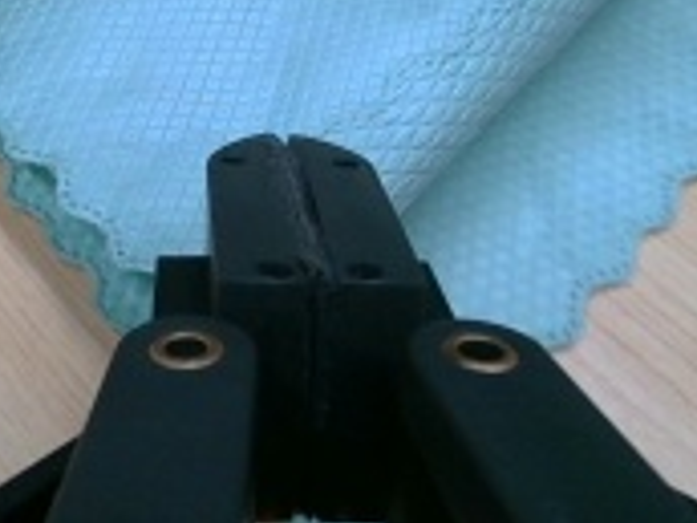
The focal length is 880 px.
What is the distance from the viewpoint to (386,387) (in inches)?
3.23

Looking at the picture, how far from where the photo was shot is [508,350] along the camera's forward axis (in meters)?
0.077

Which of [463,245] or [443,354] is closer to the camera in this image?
[443,354]

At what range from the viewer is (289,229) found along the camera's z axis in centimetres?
8.9

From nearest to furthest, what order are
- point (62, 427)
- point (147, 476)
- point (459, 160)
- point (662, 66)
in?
1. point (147, 476)
2. point (62, 427)
3. point (459, 160)
4. point (662, 66)

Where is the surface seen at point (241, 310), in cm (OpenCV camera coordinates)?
(-1.0, 0.4, 7.9)

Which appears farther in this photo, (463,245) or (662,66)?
(662,66)

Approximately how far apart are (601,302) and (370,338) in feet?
0.218

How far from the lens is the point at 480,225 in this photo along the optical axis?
0.131 m

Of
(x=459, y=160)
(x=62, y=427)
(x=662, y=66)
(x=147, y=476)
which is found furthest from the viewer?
(x=662, y=66)

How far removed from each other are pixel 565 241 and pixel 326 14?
0.059 m

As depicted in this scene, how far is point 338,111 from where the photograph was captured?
0.144 meters

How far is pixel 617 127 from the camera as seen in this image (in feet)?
0.514

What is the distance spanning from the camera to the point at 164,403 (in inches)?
2.60

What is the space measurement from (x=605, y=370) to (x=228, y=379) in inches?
3.04

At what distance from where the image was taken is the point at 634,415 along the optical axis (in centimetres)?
12.9

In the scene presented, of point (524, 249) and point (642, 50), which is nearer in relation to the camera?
point (524, 249)

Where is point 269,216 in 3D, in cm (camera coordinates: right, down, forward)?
(-0.8, -0.5, 9.1)

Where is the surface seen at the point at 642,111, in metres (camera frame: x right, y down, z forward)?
(0.050, -0.026, 0.160)

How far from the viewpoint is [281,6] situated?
159 mm

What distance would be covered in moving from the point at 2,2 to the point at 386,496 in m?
0.121

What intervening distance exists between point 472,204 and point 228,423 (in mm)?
78
